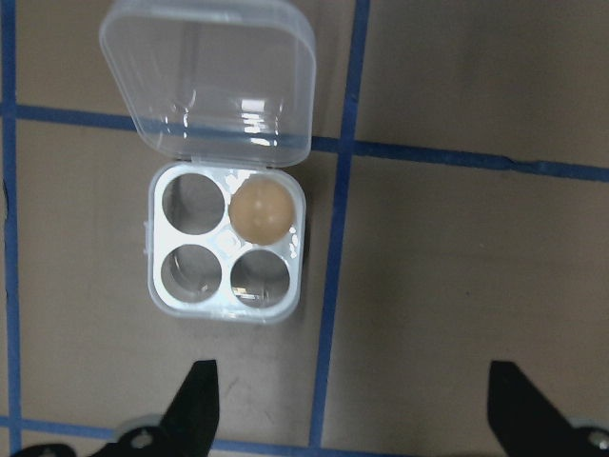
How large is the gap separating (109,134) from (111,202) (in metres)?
0.048

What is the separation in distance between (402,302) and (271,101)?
0.574ft

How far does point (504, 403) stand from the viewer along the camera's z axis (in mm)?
126

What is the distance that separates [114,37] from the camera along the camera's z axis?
206 millimetres

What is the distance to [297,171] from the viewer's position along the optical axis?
31.5 centimetres

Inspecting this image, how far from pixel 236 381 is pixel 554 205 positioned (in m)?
0.271

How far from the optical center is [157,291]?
0.971ft

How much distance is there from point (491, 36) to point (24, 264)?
37.1cm

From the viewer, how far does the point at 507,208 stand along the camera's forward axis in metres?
0.319

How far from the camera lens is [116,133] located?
0.310m

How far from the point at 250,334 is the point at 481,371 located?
0.181m

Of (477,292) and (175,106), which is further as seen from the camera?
(477,292)

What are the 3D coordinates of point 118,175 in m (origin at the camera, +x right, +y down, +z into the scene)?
(-0.136, -0.038, 0.315)

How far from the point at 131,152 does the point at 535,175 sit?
0.288m

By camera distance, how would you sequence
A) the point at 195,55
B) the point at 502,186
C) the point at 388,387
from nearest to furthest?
the point at 195,55 → the point at 502,186 → the point at 388,387

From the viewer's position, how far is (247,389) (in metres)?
0.343

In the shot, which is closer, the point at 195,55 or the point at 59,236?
the point at 195,55

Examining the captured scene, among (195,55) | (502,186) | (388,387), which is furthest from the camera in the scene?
(388,387)

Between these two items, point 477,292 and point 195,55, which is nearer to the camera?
point 195,55

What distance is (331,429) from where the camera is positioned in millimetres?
350

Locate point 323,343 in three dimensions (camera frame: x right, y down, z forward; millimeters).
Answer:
(11, 88, 337)

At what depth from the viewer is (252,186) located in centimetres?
26.8

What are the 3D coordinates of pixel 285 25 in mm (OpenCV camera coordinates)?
(-14, -130, 280)
